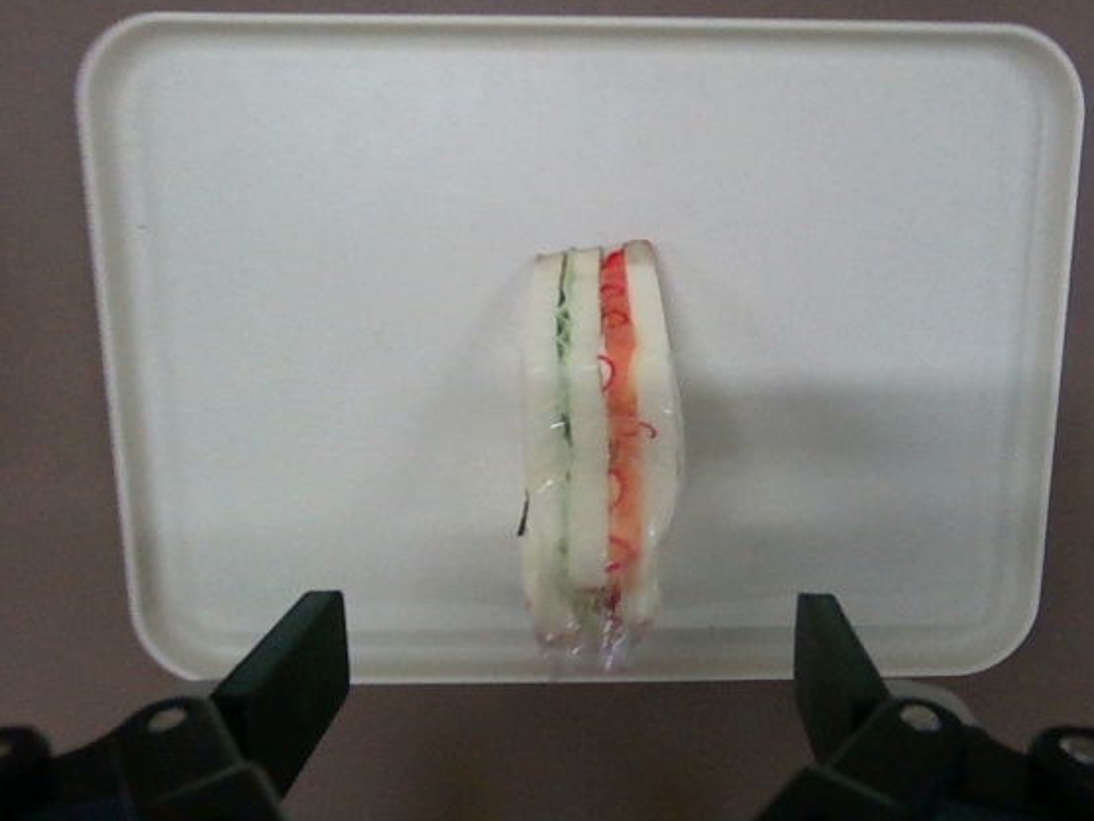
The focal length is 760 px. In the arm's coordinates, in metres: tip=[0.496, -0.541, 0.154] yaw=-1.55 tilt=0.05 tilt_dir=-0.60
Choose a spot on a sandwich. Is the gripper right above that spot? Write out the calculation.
Sandwich: at (594, 448)
Spot straight below the gripper: (587, 498)
Error right in the picture ≈ 0.002 m
Error up in the picture ≈ 0.015 m
Picture right, in the arm's axes = (cos(yaw), sin(yaw)) = (cos(-1.55), sin(-1.55)) = (0.021, -1.000)
Picture up, in the arm's axes = (-sin(yaw), cos(yaw)) = (1.000, 0.021)
Move = error right × picture right + error up × picture up = 0.002 × (0.021, -1.000) + 0.015 × (1.000, 0.021) = (0.015, -0.002) m
Target = tip + move = (0.496, -0.541) + (0.015, -0.002) = (0.511, -0.543) m
Distance to move = √(0.015² + (-0.002)²) = 0.015 m
Lined up (within 0.02 m)? 0.015 < 0.02, so yes
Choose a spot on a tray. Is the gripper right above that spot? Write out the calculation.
Tray: at (297, 272)
Spot straight below the gripper: (587, 498)
Error right in the picture ≈ -0.115 m
Error up in the picture ≈ 0.071 m
Picture right, in the arm's axes = (cos(yaw), sin(yaw)) = (cos(-1.55), sin(-1.55)) = (0.021, -1.000)
Picture up, in the arm's axes = (-sin(yaw), cos(yaw)) = (1.000, 0.021)
Move = error right × picture right + error up × picture up = -0.115 × (0.021, -1.000) + 0.071 × (1.000, 0.021) = (0.069, 0.116) m
Target = tip + move = (0.496, -0.541) + (0.069, 0.116) = (0.565, -0.425) m
Distance to move = √(0.069² + 0.116²) = 0.135 m
Lined up (within 0.02 m)? 0.135 ≥ 0.02, so no
